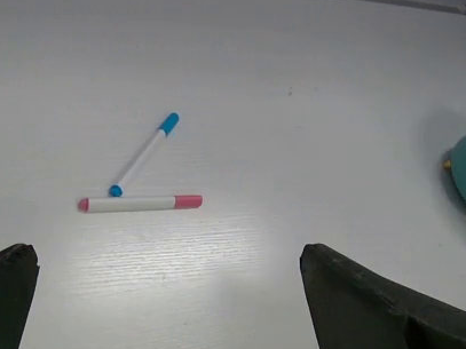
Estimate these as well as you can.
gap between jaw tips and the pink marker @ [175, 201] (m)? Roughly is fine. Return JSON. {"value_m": 0.29}
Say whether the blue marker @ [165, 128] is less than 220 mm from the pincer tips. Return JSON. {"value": false}
